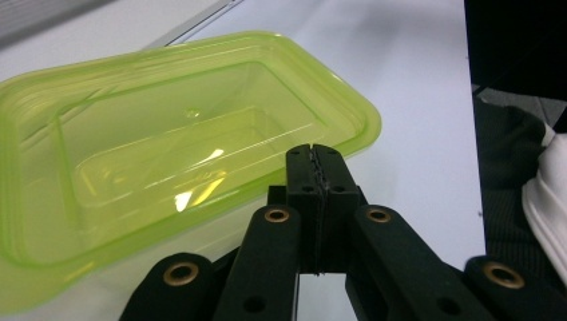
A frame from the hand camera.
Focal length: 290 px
point (232, 174) depth from viewpoint - 6.7 inches.
camera depth of point (104, 217) - 5.6 inches.
point (278, 42) z distance from camera - 10.1 inches.
camera range to point (292, 86) - 9.2 inches.
point (443, 195) distance to camera - 6.8 inches.
point (110, 141) depth from viewpoint - 7.0 inches.
